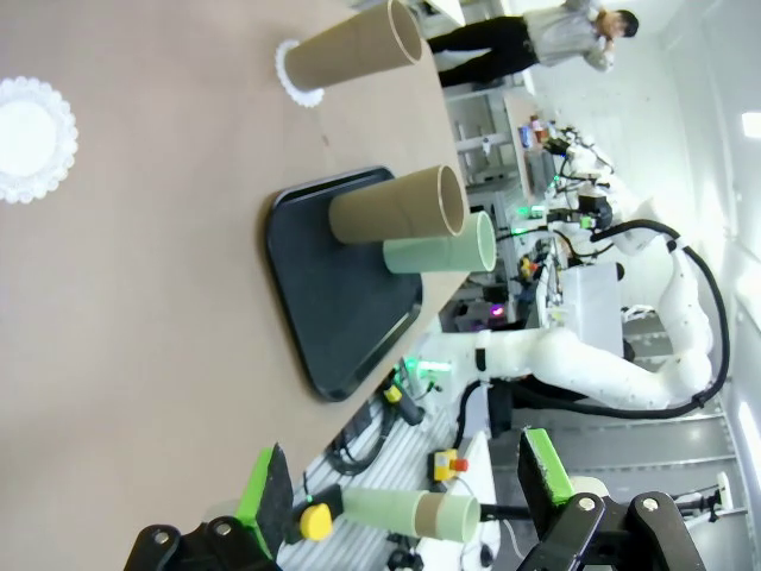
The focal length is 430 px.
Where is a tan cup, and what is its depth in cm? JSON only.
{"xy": [398, 208], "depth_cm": 49.2}
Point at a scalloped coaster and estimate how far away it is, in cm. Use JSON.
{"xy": [308, 98], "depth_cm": 53.0}
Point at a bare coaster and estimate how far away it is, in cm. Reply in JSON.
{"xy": [30, 136], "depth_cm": 22.8}
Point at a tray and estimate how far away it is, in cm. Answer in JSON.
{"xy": [346, 322], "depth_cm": 57.2}
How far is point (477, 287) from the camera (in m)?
2.617
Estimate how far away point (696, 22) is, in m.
2.643
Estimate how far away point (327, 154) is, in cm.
56.1
